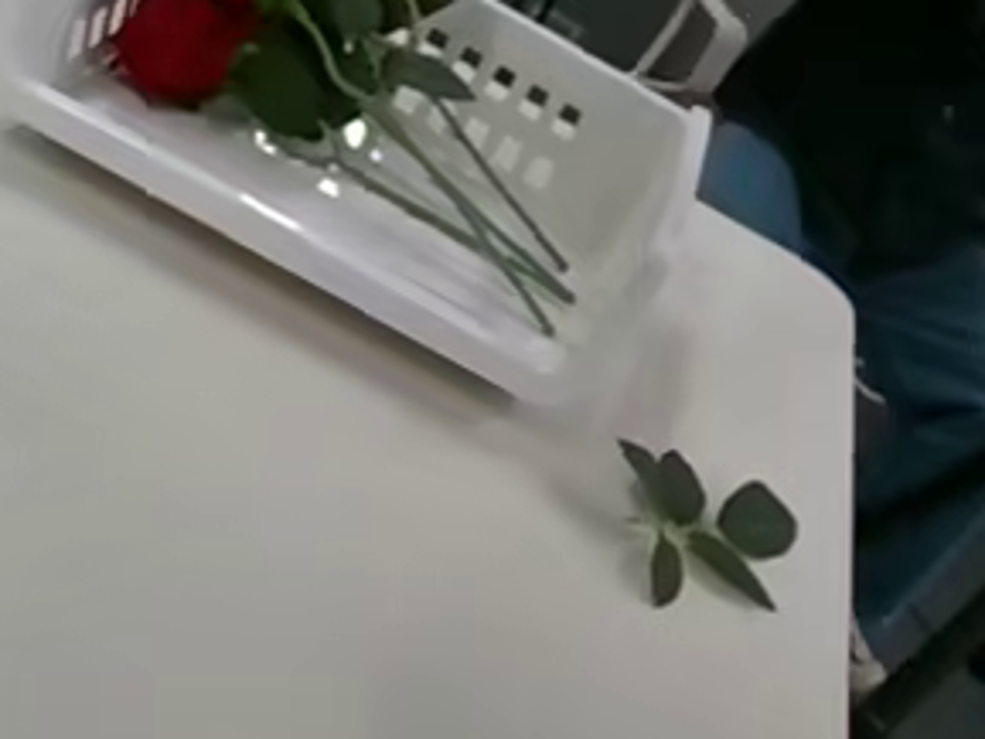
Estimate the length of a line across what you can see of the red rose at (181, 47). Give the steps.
Actual size ≈ 6.1 cm
Edges: (130, 15), (228, 77)
Apparent size = √((228 - 130)² + (77 - 15)²) = 116 px
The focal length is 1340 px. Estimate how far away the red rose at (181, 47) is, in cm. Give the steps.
Depth = focal length × actual size / apparent size = 1340 × 6.1 / 116 = 70.5 cm
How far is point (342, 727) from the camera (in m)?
0.51
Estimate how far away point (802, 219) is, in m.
1.66
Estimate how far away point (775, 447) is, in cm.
83.7
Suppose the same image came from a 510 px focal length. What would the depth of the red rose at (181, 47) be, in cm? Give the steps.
Depth = focal length × actual size / apparent size = 510 × 6.1 / 116 = 26.8 cm
